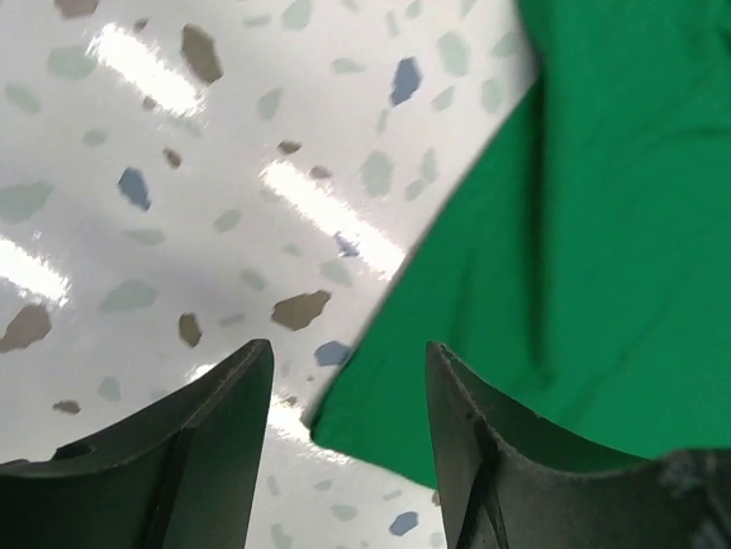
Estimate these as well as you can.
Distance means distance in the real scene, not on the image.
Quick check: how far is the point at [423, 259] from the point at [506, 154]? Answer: 65 millimeters
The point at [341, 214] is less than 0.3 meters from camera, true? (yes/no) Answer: yes
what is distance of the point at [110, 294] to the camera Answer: 186 millimeters
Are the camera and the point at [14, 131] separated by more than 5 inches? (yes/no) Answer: yes
